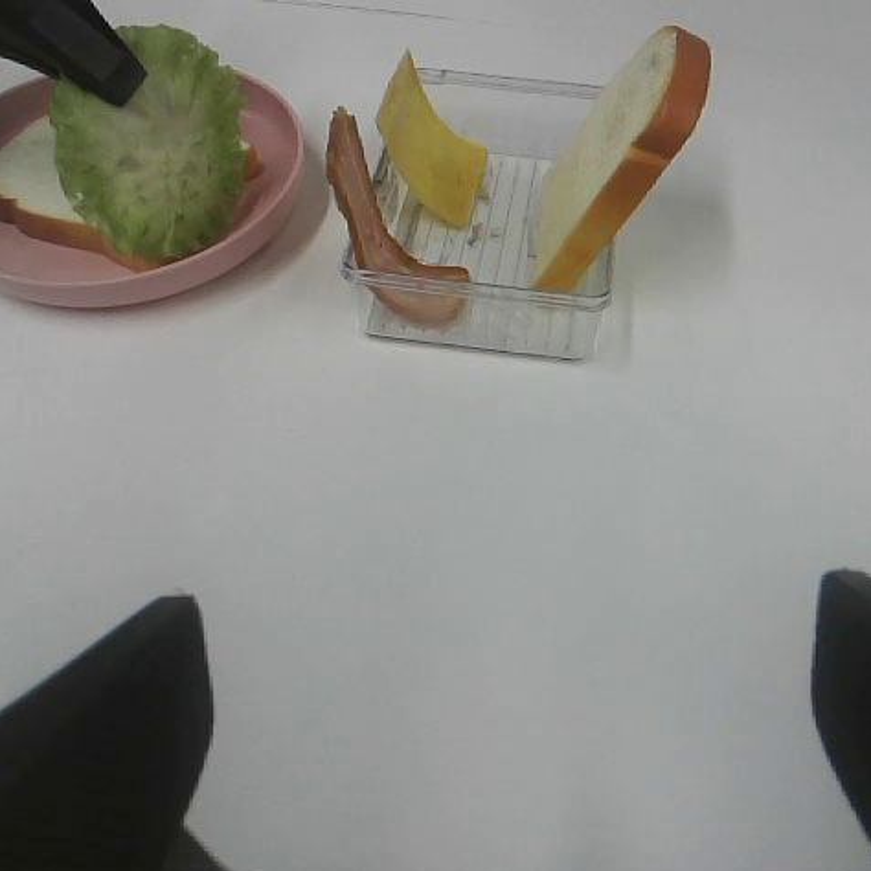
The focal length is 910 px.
Ignoring left-right and up-down, how far ahead of the fingers along the gripper's axis is the lettuce, in inches?
Answer: 15.3
how much left or right till im lined up with the lettuce
Answer in inches.
Answer: 6.6 left
tell me up or down in the wrist image to point at the lettuce
Answer: up
